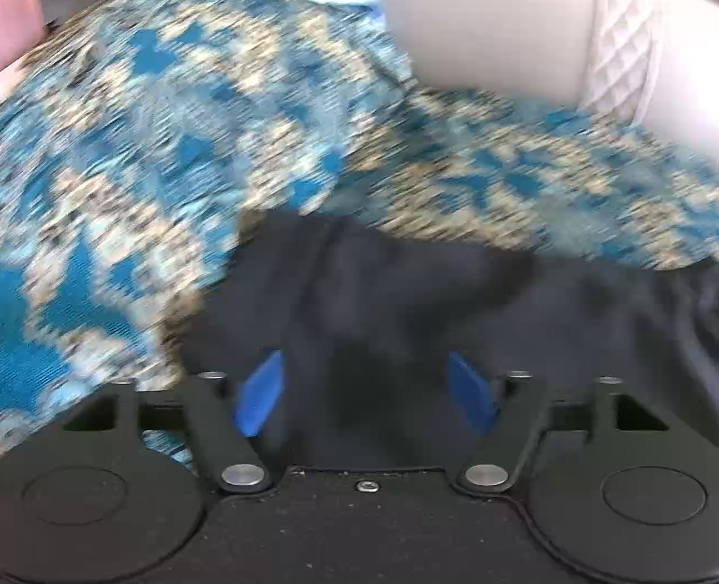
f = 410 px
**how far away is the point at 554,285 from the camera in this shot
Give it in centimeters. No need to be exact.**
About 25 centimeters.

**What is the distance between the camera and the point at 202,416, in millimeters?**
About 80 millimeters.

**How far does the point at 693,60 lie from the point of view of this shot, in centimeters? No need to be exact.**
About 34 centimeters.

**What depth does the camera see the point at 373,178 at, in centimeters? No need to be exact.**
About 37 centimeters.

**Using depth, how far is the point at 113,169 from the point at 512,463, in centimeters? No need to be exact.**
About 24 centimeters.

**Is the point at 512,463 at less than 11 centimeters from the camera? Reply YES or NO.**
YES.

